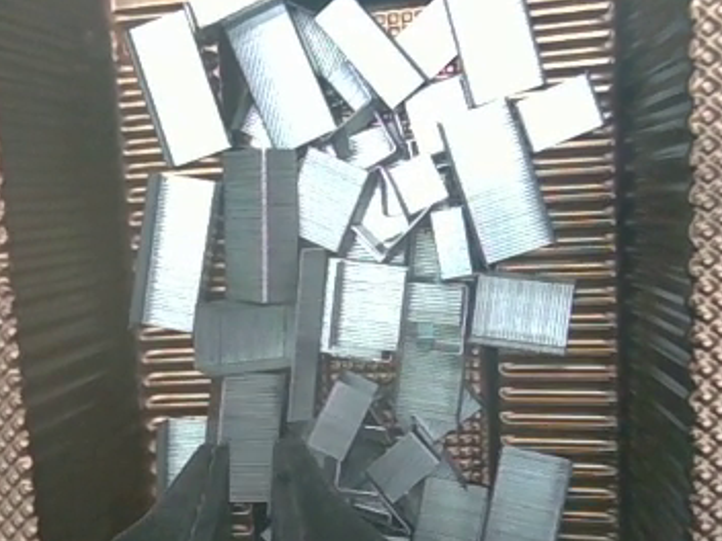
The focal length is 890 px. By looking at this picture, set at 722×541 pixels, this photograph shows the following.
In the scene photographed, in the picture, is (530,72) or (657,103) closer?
(657,103)

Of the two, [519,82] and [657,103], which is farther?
[519,82]

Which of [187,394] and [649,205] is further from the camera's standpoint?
[187,394]

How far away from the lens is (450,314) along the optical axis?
6.39 inches

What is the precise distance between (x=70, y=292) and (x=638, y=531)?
0.344ft

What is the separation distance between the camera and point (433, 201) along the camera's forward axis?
16.0 centimetres

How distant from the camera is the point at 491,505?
16.6 centimetres

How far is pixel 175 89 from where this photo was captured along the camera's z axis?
0.17m

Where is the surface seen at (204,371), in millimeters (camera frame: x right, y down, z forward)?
(-30, 19, 167)

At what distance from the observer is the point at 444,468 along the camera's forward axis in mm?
169

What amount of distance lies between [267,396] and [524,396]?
0.153 ft

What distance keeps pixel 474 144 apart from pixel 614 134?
0.02 m

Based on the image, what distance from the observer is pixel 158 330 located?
0.17 m

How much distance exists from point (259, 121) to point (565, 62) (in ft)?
0.18

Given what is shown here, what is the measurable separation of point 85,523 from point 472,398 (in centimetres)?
7.3

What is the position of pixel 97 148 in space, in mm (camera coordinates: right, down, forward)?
(-48, -22, 160)

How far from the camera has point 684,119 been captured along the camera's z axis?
122mm

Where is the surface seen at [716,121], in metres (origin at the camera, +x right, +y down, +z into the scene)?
(0.044, -0.018, 0.119)

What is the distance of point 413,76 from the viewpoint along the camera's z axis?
0.16 m

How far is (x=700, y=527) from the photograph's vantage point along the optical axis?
124 millimetres

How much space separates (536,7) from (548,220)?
36mm
